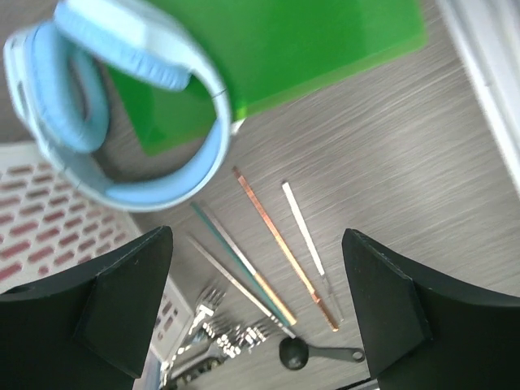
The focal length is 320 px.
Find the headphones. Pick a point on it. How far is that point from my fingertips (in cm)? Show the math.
Where the fingertips would meet: pixel (255, 233), depth ~ 14.9 cm
Headphones: pixel (128, 34), depth ~ 24.2 cm
Ahead = object depth - fingertip depth = 24.2 - 14.9 = 9.3 cm
Right of the fingertips ~ -9.9 cm
Down from the fingertips ~ -14.1 cm
Total distance = sqrt(ahead**2 + right**2 + down**2) = sqrt(9.3**2 + (-9.9)**2 + (-14.1)**2) = 19.6 cm
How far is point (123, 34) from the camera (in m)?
0.24
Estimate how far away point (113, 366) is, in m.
0.09
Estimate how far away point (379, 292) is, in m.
0.10
